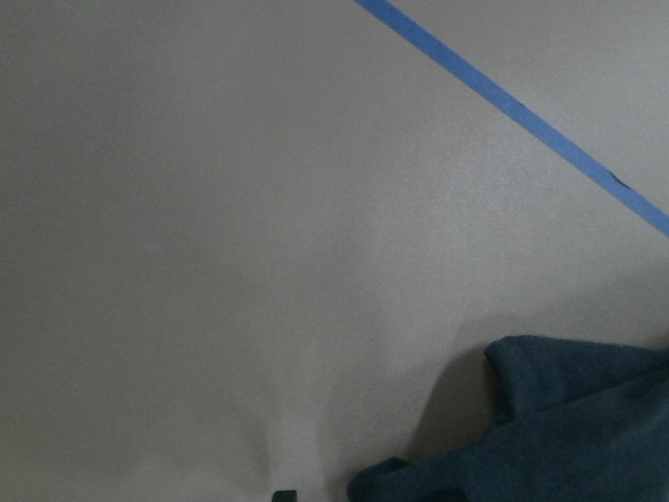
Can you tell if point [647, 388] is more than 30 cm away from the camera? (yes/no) No.
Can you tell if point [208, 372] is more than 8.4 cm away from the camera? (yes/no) Yes.
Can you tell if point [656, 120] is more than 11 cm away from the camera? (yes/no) Yes.
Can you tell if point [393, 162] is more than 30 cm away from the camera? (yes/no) No.
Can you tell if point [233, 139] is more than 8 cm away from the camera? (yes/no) Yes.
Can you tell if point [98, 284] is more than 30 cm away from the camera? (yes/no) No.
